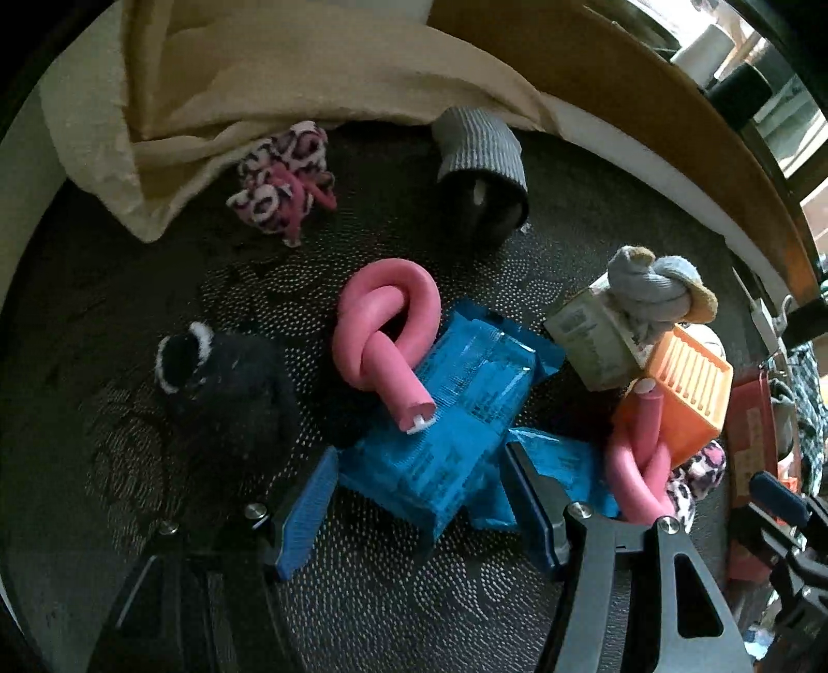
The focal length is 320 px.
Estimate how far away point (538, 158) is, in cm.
22.7
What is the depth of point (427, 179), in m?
0.19
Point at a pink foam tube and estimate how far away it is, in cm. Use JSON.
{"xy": [369, 361], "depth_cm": 11.8}
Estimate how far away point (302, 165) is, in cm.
13.3
